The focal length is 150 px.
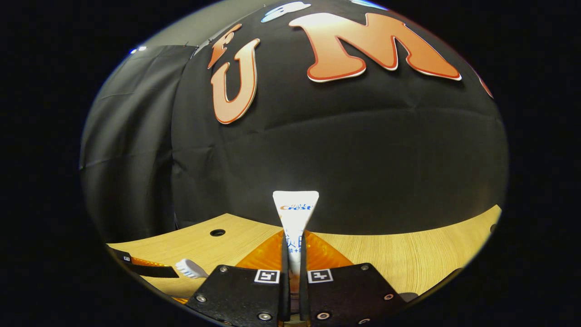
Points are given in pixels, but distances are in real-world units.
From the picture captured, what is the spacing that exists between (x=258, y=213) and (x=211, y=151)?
0.32 m

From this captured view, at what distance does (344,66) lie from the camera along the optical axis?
193mm

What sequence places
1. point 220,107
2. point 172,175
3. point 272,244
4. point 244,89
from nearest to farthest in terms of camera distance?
point 272,244 < point 244,89 < point 220,107 < point 172,175

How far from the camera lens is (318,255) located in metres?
0.09

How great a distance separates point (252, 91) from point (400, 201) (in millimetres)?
440

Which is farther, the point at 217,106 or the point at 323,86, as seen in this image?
the point at 217,106

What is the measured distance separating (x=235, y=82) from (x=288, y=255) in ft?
1.63

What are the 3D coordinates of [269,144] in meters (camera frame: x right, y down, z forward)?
(-0.053, -0.063, 0.333)

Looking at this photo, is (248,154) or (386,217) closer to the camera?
(386,217)

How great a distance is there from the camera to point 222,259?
24.3 cm

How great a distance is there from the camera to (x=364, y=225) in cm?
25.8

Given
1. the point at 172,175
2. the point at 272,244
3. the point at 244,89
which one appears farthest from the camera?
the point at 172,175

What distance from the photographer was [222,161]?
461 millimetres

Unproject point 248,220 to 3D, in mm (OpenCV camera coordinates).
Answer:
(-154, 208, 466)

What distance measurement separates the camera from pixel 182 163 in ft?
1.72

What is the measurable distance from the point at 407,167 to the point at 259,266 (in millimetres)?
257

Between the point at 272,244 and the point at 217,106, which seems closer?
the point at 272,244

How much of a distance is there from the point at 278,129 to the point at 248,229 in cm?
34.0

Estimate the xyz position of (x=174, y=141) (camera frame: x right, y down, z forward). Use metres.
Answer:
(-0.570, -0.147, 0.518)

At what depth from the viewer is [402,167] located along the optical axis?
195mm

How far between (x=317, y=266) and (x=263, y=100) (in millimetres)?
364

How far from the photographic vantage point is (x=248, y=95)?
1.102 ft

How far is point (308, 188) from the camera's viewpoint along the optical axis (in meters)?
0.30
